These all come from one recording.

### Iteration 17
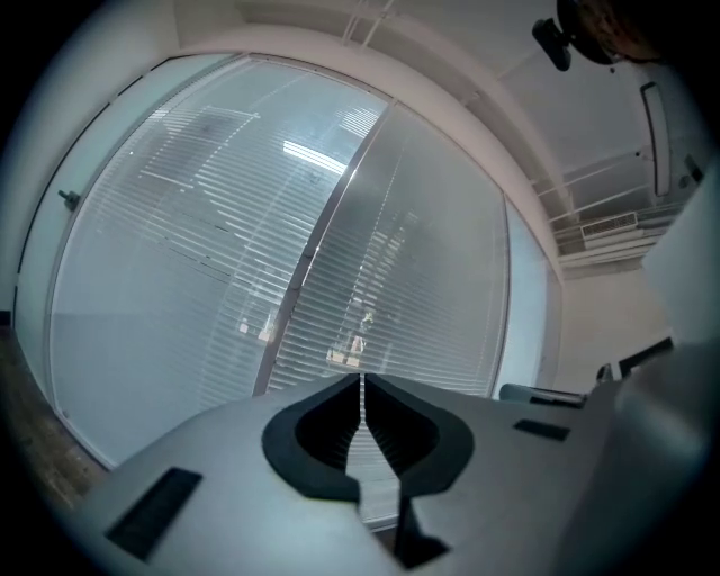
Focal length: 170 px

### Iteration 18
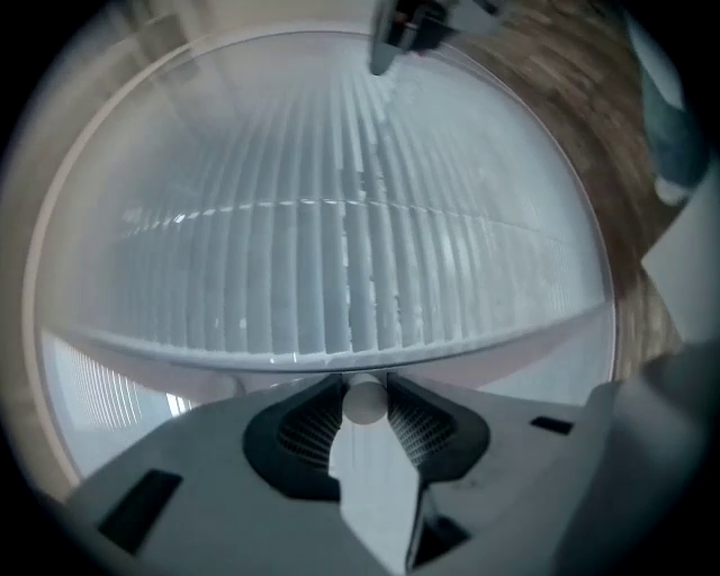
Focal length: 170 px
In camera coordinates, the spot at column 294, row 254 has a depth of 14.8 centimeters.
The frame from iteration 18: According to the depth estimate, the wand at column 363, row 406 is 10.4 centimeters from the camera.
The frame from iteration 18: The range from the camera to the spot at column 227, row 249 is 13.6 centimeters.
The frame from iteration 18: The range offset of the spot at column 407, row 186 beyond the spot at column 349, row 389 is 8.1 centimeters.
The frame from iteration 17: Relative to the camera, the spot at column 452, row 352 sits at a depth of 71.0 centimeters.
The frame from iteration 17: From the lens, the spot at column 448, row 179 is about 83.1 centimeters away.
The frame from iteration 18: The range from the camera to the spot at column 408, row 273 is 16.7 centimeters.
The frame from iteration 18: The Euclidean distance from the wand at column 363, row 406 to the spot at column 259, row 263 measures 14.6 centimeters.
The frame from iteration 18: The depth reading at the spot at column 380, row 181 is 17.8 centimeters.
